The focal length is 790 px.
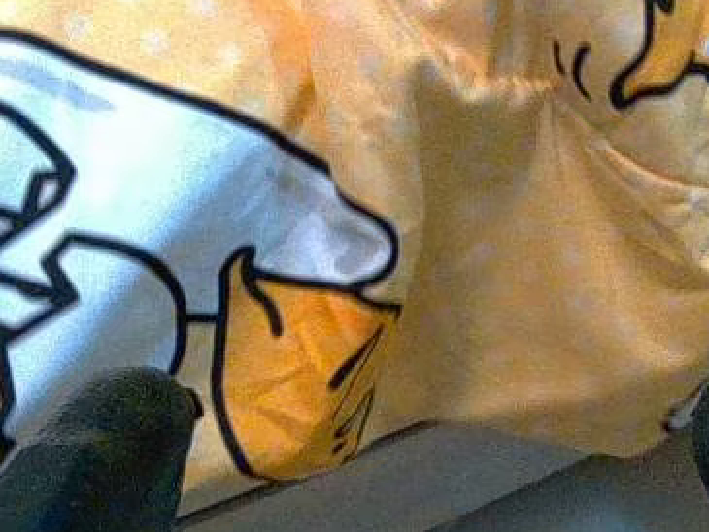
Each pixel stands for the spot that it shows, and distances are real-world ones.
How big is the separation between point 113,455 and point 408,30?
275mm

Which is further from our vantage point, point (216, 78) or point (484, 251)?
point (484, 251)

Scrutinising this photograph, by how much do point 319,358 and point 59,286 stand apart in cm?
11.0

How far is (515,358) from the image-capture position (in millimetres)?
433

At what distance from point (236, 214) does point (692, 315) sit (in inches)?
9.51

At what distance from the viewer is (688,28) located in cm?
35.7

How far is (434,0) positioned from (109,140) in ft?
0.465

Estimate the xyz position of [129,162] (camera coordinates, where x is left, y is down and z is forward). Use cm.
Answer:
(8.9, -4.0, 32.0)

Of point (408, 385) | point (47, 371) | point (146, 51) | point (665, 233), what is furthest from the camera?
point (408, 385)

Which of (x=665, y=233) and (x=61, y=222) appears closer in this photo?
(x=61, y=222)

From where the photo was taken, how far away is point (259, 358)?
1.109ft

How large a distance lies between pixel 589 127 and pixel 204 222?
0.185 m

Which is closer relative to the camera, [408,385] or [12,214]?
[12,214]

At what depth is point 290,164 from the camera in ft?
1.097

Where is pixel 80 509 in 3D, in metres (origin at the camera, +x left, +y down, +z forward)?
(0.023, 0.021, 0.066)

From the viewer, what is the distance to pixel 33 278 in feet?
0.971

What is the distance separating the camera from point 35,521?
64 millimetres

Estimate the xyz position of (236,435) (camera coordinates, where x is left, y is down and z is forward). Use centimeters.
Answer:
(5.2, 7.6, 34.4)

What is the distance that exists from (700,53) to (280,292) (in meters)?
0.222

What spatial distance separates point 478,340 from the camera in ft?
1.418

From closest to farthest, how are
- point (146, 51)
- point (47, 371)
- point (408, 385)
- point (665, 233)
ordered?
1. point (47, 371)
2. point (146, 51)
3. point (665, 233)
4. point (408, 385)

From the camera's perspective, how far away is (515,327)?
0.425 meters

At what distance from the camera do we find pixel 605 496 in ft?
2.658
